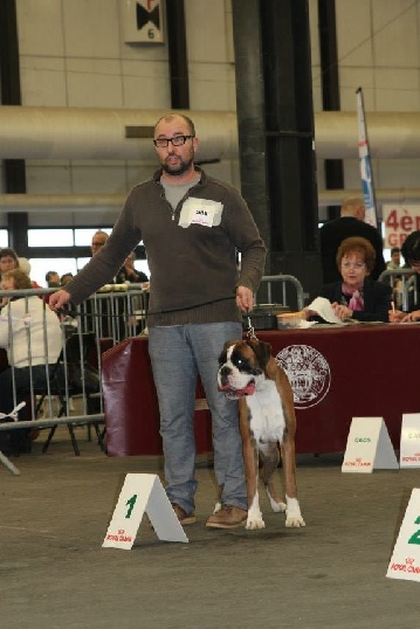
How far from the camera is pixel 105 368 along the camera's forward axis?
37.9 feet

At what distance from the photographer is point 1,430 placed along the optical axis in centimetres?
1369

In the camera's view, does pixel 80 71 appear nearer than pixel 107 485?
No

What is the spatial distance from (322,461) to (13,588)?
5.44m

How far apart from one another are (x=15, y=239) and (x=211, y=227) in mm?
20840

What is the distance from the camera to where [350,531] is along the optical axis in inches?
320

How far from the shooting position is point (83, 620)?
5.98 m

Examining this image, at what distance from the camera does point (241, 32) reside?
1468 cm

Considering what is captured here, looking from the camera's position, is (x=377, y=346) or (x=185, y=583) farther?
(x=377, y=346)

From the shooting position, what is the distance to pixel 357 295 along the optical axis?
12208mm

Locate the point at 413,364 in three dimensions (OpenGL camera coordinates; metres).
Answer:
(1.11, -0.27, -11.50)

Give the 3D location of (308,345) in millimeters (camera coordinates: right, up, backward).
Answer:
(527, -166, -11335)

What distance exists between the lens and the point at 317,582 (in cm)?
660

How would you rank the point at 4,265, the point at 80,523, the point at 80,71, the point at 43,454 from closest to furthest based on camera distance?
the point at 80,523
the point at 43,454
the point at 4,265
the point at 80,71

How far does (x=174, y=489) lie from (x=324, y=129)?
1724 centimetres

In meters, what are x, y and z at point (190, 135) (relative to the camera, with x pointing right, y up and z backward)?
(-0.08, 0.70, -8.30)

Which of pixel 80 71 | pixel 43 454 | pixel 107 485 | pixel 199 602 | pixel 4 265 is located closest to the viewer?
pixel 199 602

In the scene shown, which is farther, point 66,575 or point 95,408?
point 95,408

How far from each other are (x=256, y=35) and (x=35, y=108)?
904 cm

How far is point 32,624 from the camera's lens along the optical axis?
593 cm

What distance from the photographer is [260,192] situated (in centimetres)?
1489

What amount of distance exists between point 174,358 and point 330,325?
3.32m

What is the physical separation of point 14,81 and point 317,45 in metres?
5.58
